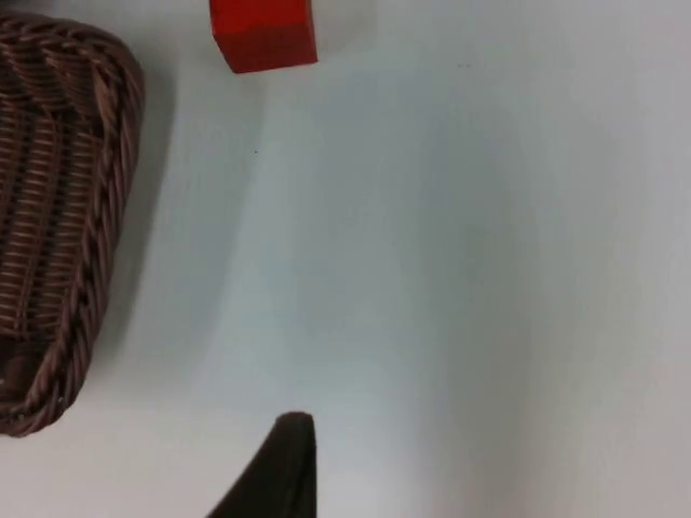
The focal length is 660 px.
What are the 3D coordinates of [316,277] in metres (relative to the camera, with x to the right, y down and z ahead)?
(-0.015, 0.000, 0.356)

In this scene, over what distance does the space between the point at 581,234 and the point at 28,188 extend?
0.298 m

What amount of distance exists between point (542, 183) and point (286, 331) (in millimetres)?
158

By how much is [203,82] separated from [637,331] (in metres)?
0.270

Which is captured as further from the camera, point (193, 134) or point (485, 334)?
point (193, 134)

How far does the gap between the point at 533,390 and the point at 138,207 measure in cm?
23.5

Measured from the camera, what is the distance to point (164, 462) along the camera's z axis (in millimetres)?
352

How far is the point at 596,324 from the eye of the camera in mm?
341

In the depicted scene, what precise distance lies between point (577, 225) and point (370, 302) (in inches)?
4.55

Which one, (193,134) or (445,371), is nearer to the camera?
(445,371)

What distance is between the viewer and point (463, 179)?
35.5 centimetres

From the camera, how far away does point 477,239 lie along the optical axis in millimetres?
351

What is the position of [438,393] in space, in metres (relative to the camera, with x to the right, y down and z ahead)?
(0.049, 0.061, 0.343)

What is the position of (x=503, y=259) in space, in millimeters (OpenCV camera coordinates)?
(84, -10, 349)

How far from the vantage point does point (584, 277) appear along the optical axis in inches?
13.56

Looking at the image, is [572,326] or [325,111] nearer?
[572,326]

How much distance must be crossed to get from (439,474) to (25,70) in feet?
0.973

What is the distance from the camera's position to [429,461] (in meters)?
0.340

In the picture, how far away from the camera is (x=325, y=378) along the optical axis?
0.349m

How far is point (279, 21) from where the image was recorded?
0.324 meters

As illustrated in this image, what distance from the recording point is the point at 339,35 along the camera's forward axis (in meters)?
0.371
